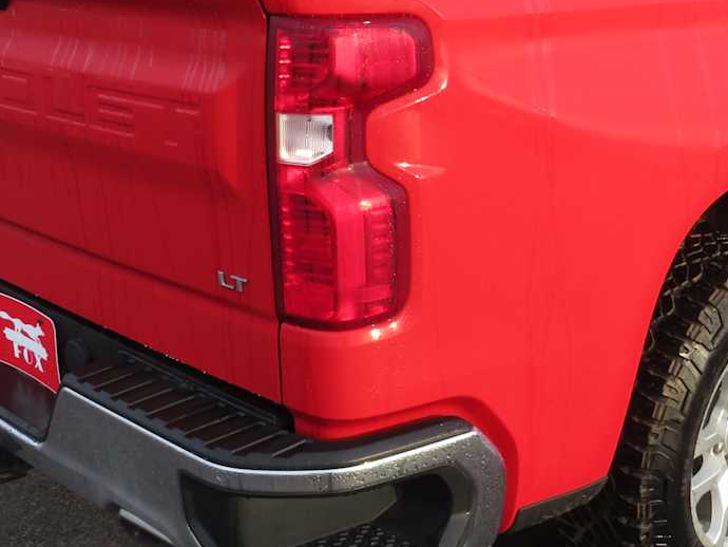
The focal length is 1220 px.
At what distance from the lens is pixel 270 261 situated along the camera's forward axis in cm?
190

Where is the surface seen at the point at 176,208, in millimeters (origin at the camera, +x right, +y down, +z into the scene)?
(-304, -109, 2049)

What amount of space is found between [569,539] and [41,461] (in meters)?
1.07

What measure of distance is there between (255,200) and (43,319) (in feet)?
2.44

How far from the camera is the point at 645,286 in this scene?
2.23 meters

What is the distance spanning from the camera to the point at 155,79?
2.00 metres

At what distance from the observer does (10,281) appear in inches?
102

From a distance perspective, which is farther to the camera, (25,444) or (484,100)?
(25,444)

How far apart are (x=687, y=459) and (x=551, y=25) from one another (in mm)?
948

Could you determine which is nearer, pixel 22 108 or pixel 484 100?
pixel 484 100

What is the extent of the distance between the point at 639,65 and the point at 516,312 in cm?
50

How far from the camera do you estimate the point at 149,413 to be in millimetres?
2082

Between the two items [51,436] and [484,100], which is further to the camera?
[51,436]

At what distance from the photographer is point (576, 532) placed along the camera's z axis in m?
2.56

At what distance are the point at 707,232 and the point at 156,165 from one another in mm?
1232

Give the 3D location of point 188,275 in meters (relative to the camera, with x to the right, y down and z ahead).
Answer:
(-0.29, 0.00, 2.08)

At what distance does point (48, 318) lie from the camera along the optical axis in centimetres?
244

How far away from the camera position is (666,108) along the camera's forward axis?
2.17 metres

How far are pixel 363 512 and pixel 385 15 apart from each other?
2.59 feet

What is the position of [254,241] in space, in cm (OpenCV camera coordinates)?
(-17, -5, 192)

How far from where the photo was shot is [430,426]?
1.98 meters
